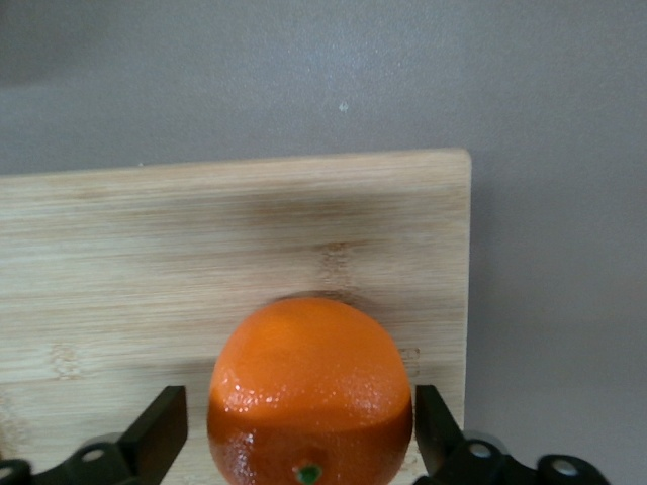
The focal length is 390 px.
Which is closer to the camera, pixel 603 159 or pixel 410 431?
pixel 410 431

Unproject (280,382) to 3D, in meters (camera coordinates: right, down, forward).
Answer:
(-0.014, 0.042, 0.121)

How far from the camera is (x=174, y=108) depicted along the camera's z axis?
159 mm

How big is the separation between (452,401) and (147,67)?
7.59 inches

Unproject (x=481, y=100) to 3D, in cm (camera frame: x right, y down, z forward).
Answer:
(6.3, -6.0, 15.9)

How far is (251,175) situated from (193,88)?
44 millimetres

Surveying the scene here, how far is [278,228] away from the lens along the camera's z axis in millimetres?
157

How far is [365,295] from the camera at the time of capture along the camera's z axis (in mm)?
164

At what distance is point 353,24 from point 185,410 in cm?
16.4

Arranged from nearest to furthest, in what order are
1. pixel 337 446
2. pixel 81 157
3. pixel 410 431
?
pixel 337 446, pixel 410 431, pixel 81 157

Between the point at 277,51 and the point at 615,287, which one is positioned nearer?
the point at 277,51

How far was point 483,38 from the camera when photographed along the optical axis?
0.154 m

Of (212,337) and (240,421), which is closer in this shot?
(240,421)

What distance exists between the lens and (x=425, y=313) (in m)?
0.166

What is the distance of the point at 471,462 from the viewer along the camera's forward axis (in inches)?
3.92

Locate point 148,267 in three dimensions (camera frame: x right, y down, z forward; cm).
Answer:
(-7.4, 0.8, 16.1)

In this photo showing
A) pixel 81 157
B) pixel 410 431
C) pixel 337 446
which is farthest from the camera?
pixel 81 157

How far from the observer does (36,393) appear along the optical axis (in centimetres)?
17.6

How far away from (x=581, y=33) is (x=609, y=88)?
0.081ft

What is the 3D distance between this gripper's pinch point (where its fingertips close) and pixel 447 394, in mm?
66

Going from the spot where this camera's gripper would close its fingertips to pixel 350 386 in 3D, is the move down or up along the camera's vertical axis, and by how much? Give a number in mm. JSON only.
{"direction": "up", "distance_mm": 19}

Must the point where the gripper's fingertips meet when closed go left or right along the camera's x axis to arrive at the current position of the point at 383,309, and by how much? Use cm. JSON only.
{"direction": "right", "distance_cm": 3.4}

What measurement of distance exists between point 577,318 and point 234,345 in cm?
15.8

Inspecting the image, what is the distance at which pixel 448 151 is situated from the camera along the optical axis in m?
0.153

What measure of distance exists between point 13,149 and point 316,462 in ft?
0.564

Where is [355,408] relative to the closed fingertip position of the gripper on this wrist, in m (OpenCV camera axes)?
(0.019, -0.012, -0.043)

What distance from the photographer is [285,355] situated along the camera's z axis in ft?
0.409
